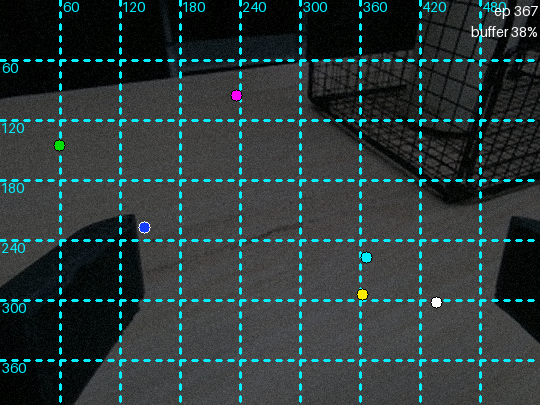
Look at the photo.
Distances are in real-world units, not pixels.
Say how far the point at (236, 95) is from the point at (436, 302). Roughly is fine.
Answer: The Euclidean distance from the point at (236, 95) to the point at (436, 302) measures 33 centimetres.
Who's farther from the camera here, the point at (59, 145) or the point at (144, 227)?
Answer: Out of the point at (59, 145) and the point at (144, 227), the one further from the camera is the point at (59, 145).
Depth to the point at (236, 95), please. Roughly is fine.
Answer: The point at (236, 95) lies at roughly 43 centimetres from the camera.
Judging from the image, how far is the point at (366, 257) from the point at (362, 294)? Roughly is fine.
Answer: From the point at (366, 257) to the point at (362, 294) it is 3 centimetres.
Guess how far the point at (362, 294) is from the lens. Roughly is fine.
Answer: Looking through the camera, the point at (362, 294) is about 18 centimetres away.
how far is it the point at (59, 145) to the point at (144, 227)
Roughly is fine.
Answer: The point at (59, 145) and the point at (144, 227) sit about 16 centimetres from each other.
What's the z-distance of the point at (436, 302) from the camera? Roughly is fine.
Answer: The camera is separated from the point at (436, 302) by 18 centimetres.
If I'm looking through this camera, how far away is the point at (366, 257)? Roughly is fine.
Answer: Seen from the camera, the point at (366, 257) lies at a depth of 20 centimetres.
